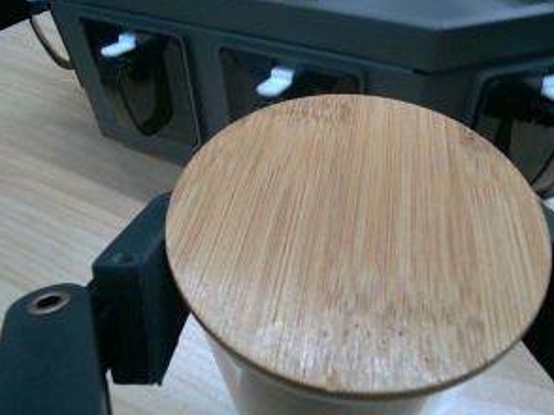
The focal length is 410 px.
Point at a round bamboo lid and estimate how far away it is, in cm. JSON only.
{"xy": [360, 236], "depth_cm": 7.2}
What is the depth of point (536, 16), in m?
0.184
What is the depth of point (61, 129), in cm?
37.8
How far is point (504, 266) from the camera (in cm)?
6.7
